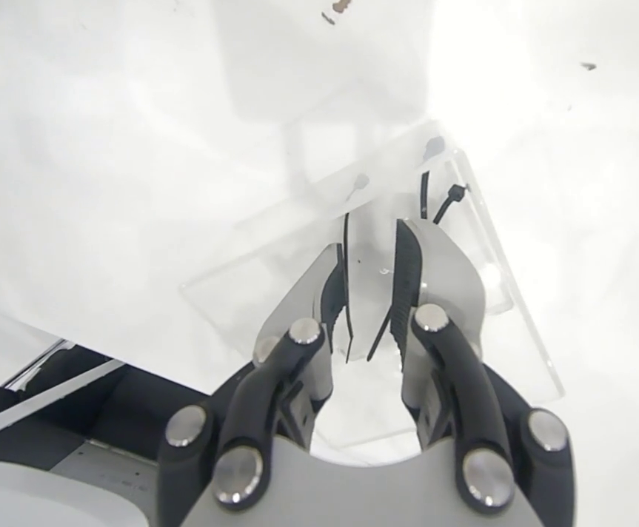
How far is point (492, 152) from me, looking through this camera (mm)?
Approx. 101 mm.
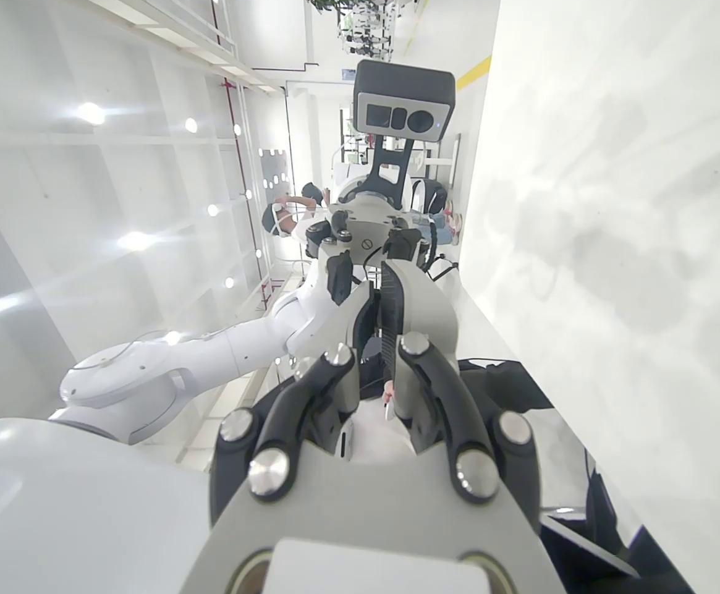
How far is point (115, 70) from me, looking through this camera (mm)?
Approx. 3840 mm.
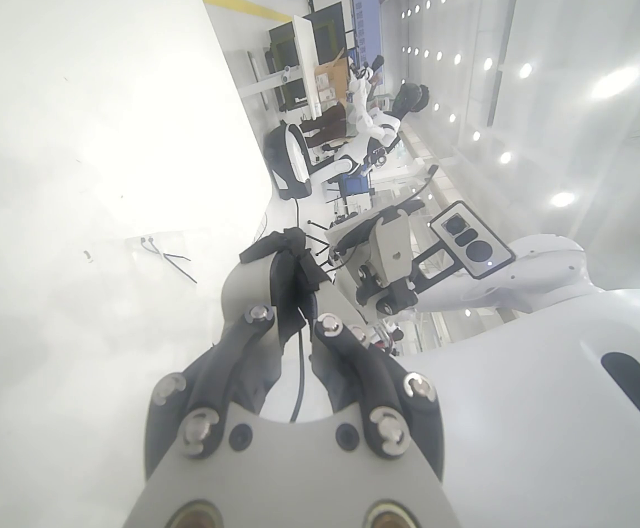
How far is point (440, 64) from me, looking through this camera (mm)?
Approx. 5313 mm.
